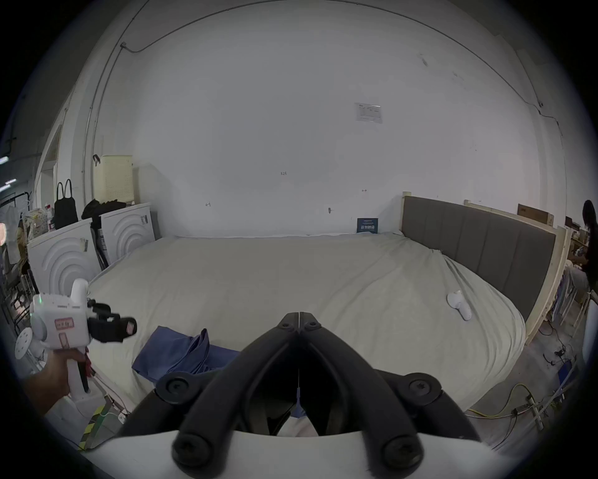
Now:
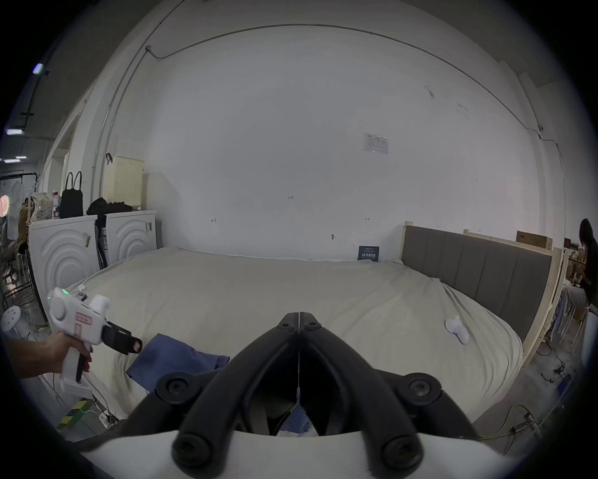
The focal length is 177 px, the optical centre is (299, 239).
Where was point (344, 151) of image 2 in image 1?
[335, 122]
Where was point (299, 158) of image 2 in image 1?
[289, 133]
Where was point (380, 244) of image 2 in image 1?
[379, 215]
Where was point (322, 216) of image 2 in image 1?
[318, 190]
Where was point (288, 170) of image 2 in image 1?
[279, 146]
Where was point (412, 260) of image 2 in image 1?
[412, 231]
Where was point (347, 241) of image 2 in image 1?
[345, 214]
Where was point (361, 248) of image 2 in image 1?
[359, 220]
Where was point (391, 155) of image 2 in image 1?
[386, 125]
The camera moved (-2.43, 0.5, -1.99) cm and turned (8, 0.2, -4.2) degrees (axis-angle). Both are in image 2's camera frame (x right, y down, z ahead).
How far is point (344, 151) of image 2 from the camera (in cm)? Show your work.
Same point in image 1: (335, 122)
Lens distortion: too large to triangulate
Depth by eye: about 126.4 cm
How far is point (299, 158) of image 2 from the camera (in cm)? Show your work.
Same point in image 1: (289, 133)
Lens distortion: too large to triangulate
Depth by eye: about 128.4 cm
